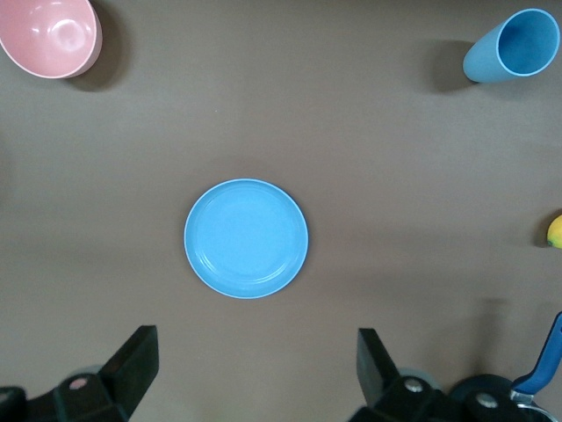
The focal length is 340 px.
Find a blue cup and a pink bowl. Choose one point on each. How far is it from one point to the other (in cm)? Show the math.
Blue cup: at (511, 46), depth ≈ 49.2 cm
Pink bowl: at (48, 36), depth ≈ 49.6 cm
Offset across the image ≈ 68.0 cm
Depth offset = 49.6 - 49.2 = 0.4 cm
Straight-line distance = √(offset across the image² + depth offset²) = √(68.0² + 0.4²) = 68.0 cm
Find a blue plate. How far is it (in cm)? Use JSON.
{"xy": [247, 238], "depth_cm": 56.2}
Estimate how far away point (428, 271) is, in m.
0.580
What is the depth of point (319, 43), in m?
0.512
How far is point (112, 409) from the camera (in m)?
0.090
